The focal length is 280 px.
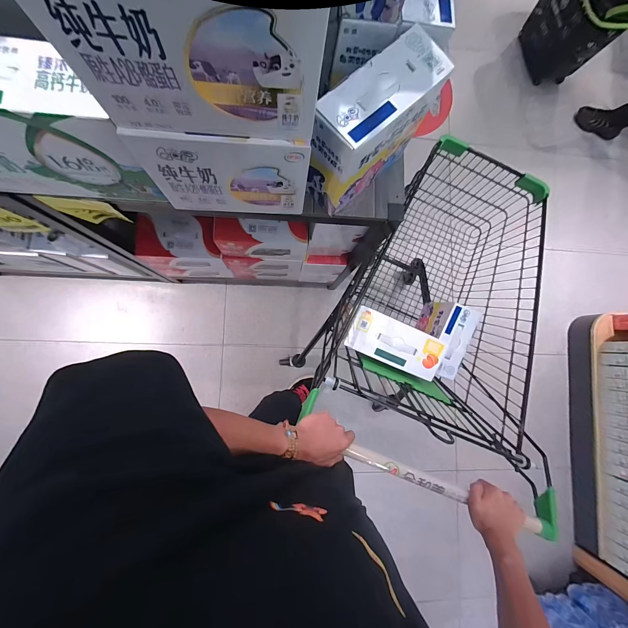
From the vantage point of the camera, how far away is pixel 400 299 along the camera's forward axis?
104.1cm

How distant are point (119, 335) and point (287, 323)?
2.584 feet

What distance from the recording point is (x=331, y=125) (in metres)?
0.410

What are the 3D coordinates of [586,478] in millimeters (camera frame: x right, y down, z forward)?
(1285, 777, 1340)

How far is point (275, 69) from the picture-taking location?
0.294 meters

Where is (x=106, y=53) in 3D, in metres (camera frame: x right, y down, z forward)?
(-0.204, -0.256, 0.279)

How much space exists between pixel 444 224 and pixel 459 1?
1634 millimetres

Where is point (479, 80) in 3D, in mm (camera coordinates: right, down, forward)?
(941, -1323, 1611)

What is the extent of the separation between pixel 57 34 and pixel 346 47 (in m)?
0.403

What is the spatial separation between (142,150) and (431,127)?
5.501ft

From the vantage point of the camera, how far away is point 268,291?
1368mm

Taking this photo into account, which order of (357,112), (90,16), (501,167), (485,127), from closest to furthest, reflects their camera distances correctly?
(90,16)
(357,112)
(501,167)
(485,127)

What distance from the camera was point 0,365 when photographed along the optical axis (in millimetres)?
1205

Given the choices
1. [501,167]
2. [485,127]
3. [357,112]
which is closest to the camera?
[357,112]

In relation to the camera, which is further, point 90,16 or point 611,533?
point 611,533

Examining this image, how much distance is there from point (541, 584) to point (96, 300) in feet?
8.184

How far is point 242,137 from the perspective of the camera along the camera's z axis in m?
0.398

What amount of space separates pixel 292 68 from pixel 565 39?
199.6 cm

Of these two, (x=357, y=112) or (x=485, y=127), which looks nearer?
(x=357, y=112)

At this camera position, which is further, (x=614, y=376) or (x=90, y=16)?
(x=614, y=376)

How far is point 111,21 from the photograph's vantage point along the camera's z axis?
0.252 m

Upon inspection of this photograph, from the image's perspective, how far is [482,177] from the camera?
83.4cm

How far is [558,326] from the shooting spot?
59.13 inches
